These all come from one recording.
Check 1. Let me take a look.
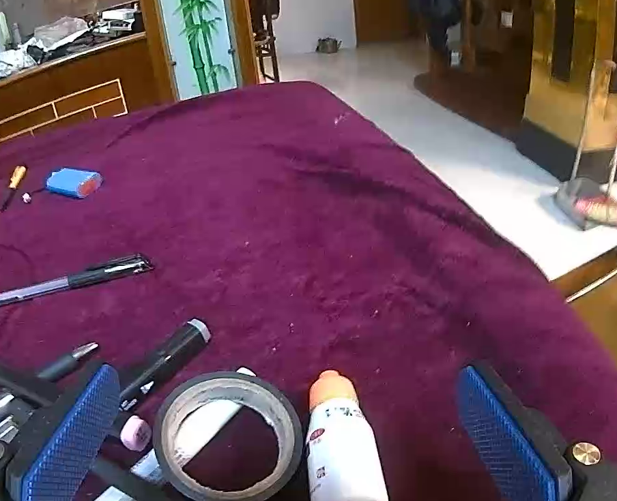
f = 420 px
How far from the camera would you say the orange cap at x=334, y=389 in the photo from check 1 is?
The camera is 6.7in from the orange cap at x=334, y=389 in the photo from check 1.
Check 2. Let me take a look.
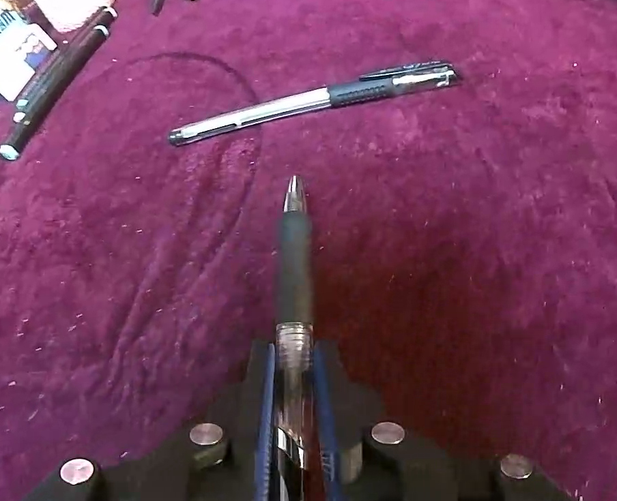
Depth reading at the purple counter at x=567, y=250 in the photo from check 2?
I'd say 5.2in.
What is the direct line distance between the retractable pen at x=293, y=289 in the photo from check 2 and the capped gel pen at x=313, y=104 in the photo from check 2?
Just about 4.0in.
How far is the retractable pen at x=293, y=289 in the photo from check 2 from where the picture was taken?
The depth is 5.1in.
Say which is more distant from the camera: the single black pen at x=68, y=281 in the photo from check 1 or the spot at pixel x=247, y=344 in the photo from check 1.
The single black pen at x=68, y=281 in the photo from check 1, it's more distant.
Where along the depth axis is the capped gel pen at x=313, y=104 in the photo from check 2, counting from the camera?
Estimated at 7.4in.
